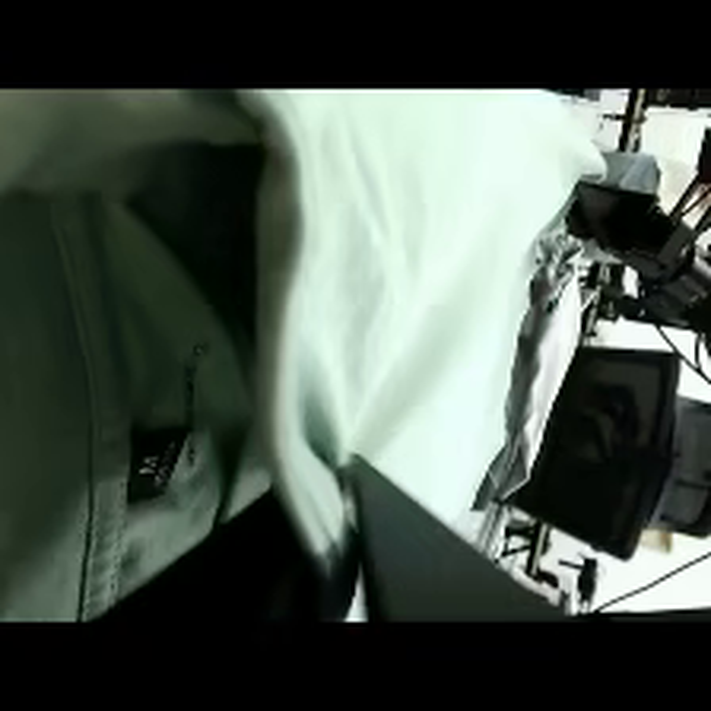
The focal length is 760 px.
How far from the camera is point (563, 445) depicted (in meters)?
1.885

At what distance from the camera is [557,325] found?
0.921 metres

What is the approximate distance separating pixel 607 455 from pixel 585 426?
0.086 meters

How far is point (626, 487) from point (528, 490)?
234 mm

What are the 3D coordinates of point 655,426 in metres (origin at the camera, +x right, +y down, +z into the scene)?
(0.753, 0.138, 1.771)

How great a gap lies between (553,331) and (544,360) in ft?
0.128

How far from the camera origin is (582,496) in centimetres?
184.0

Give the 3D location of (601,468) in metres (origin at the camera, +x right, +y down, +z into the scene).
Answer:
(0.647, 0.241, 1.826)

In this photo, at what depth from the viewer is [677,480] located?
68.71 inches

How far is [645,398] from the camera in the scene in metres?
1.795

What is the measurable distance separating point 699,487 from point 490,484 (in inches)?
42.29

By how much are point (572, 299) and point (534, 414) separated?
154 mm

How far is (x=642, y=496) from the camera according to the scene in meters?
1.762

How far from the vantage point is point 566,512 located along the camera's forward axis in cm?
185.5

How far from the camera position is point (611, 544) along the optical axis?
1787 millimetres

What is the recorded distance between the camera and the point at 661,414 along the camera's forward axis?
1765 millimetres

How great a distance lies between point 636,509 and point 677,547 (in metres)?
3.829

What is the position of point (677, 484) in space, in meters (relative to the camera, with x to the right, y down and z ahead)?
(0.795, 0.268, 1.750)
